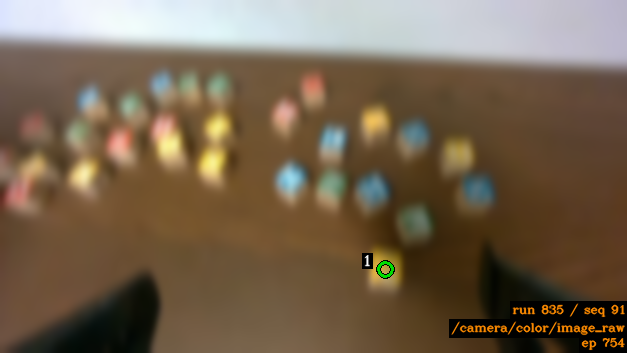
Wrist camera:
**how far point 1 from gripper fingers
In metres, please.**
approximately 0.250 m

